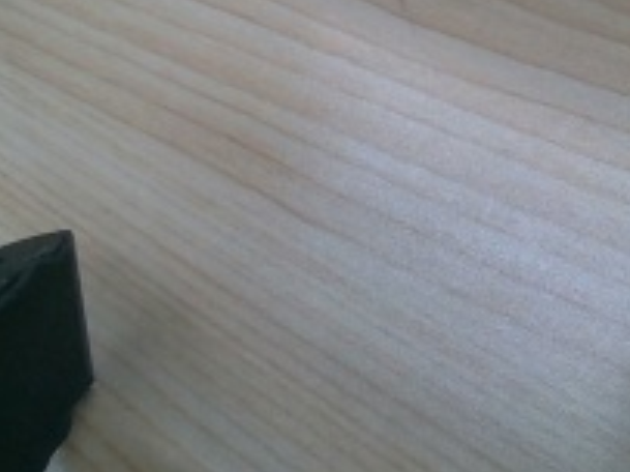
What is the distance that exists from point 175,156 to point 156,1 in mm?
35

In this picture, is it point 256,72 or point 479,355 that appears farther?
point 256,72

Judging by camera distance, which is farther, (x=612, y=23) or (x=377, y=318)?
(x=612, y=23)

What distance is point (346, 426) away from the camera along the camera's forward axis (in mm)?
94

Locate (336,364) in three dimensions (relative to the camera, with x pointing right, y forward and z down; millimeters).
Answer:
(3, 98, 18)

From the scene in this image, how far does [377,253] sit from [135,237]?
1.49 inches

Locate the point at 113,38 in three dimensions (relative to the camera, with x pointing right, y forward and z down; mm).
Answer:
(-37, 124, -36)

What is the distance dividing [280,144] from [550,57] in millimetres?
51

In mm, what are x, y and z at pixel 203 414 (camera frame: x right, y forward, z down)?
(-15, 96, 25)

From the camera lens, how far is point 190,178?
0.365ft

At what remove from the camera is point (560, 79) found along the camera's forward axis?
11.6cm

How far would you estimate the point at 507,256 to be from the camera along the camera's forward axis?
0.339ft

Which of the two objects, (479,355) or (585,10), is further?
(585,10)

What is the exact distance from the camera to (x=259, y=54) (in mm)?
121

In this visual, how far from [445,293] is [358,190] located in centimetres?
2.2

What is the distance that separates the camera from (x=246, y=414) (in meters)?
0.096

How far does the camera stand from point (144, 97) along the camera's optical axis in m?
0.118

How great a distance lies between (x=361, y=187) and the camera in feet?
0.358

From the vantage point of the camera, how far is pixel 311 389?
0.317 ft

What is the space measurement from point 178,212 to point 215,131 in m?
0.016

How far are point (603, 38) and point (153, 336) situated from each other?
0.094 metres
